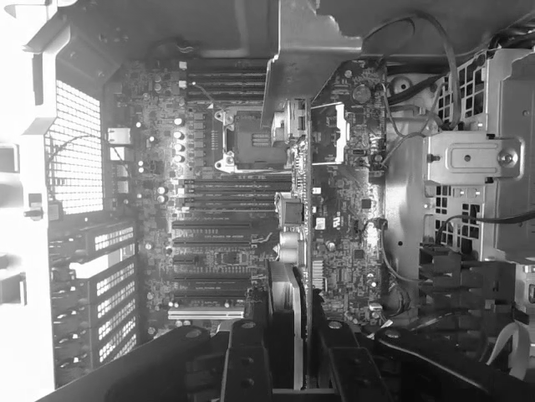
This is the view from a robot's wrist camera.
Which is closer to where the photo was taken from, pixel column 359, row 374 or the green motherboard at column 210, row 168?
Pixel column 359, row 374, I think.
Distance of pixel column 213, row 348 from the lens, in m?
0.10 m, roughly.
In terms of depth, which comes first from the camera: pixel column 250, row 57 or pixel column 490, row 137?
Pixel column 490, row 137 is nearer.
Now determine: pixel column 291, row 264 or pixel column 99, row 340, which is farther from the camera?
My answer is pixel column 99, row 340.
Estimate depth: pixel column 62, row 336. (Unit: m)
It's roughly 0.26 m from the lens.
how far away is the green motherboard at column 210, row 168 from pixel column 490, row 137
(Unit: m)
It's about 0.28 m.
